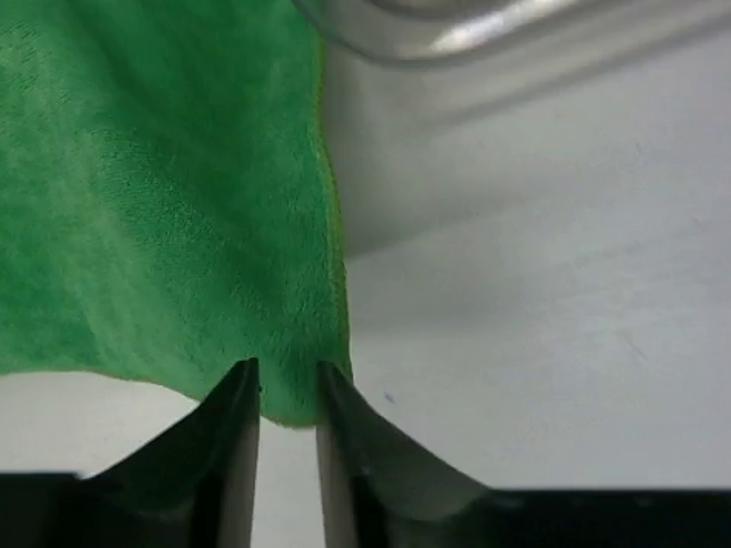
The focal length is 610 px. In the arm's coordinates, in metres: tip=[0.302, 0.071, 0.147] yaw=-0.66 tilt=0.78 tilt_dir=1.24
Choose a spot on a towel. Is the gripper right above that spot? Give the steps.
Towel: at (59, 166)
Spot straight below the gripper: (308, 357)
Error right in the picture ≈ -0.112 m
Error up in the picture ≈ 0.058 m
Picture right, in the arm's axes = (cos(yaw), sin(yaw)) = (cos(-0.66), sin(-0.66)) = (0.790, -0.613)
Picture up, in the arm's axes = (-sin(yaw), cos(yaw)) = (0.613, 0.790)
Move = error right × picture right + error up × picture up = -0.112 × (0.790, -0.613) + 0.058 × (0.613, 0.790) = (-0.053, 0.114) m
Goal = tip + move = (0.302, 0.071) + (-0.053, 0.114) = (0.249, 0.185) m
Length of the move = √((-0.053)² + 0.114²) = 0.126 m
Lined up (within 0.02 m)? 0.126 ≥ 0.02, so no
